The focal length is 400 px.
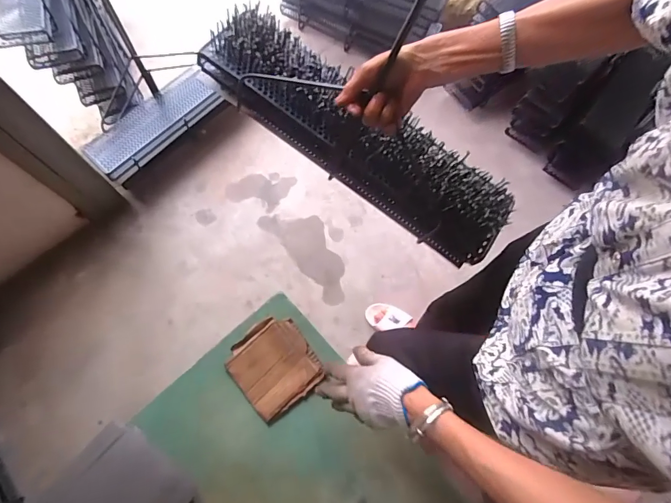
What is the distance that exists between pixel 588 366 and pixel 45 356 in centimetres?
124.3

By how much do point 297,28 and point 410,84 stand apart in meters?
1.549

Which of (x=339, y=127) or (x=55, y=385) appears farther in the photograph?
(x=55, y=385)

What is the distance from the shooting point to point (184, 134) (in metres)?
1.424

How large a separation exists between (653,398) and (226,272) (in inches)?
47.31

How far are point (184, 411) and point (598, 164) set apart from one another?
4.886 feet

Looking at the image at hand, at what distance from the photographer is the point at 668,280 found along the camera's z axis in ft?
0.785

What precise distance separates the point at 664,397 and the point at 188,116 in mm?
1495

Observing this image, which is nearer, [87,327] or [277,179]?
[87,327]

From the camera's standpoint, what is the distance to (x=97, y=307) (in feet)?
3.797

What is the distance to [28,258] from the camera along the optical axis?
1063mm

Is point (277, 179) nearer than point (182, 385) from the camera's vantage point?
No

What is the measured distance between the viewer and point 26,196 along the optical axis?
1.007 m

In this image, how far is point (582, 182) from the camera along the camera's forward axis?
1.496 m

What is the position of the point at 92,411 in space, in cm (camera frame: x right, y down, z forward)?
(-66.5, 43.6, 105.6)

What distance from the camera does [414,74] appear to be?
0.494m

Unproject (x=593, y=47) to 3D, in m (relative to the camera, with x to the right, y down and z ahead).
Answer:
(0.275, -0.220, 0.439)

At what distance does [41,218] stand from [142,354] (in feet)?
1.561

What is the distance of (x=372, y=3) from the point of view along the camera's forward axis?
4.819 feet

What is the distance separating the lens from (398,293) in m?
1.380

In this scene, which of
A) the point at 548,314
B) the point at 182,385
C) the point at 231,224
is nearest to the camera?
the point at 548,314

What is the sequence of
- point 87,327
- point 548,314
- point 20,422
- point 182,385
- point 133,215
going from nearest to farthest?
point 548,314
point 182,385
point 20,422
point 87,327
point 133,215

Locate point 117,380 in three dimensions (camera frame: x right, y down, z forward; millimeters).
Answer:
(-632, 371, 1118)
